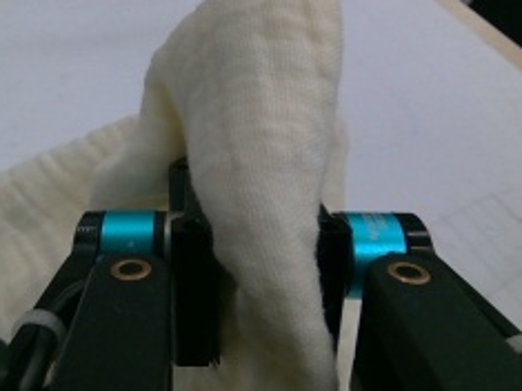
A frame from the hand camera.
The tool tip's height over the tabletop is 10.7 centimeters.
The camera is 19.1 centimeters above the tabletop.
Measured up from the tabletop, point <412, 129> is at 0.0 centimeters.
